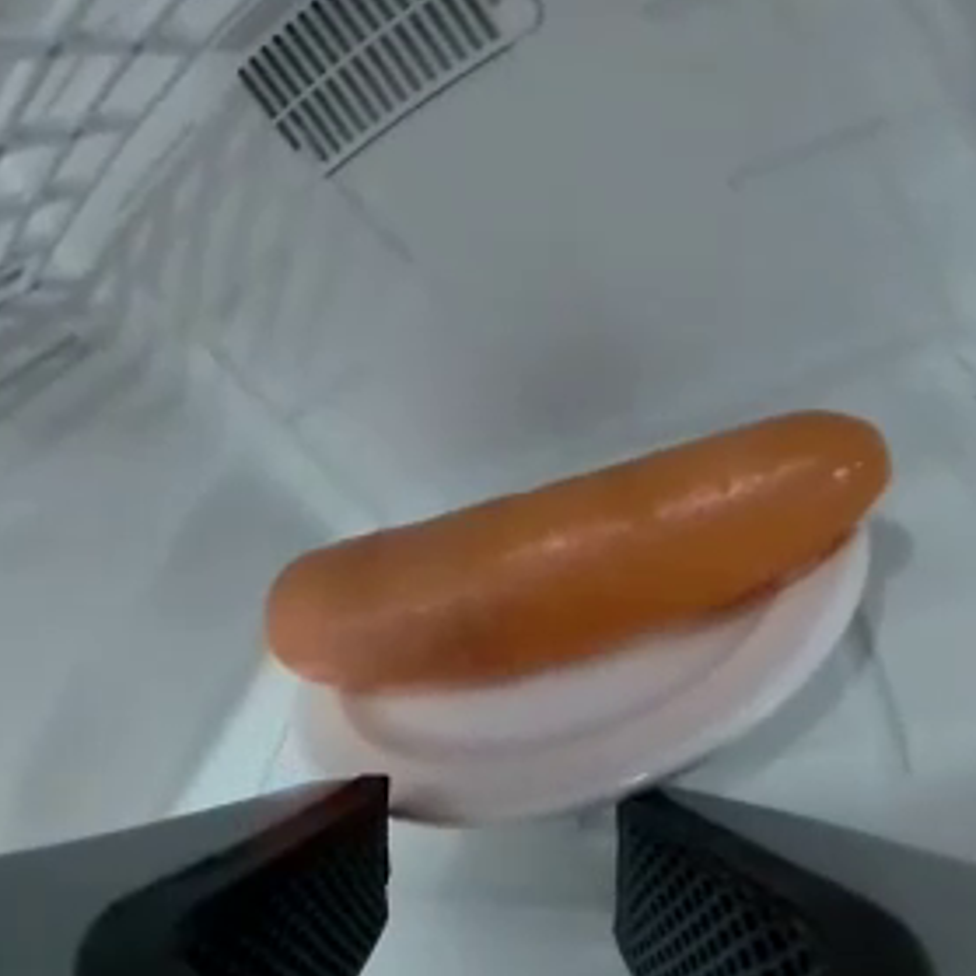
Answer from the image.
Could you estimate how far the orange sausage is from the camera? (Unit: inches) Seen from the camera, the orange sausage lies at a depth of 4.5 inches.
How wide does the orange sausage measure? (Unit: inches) The breadth of the orange sausage is about 1.5 inches.
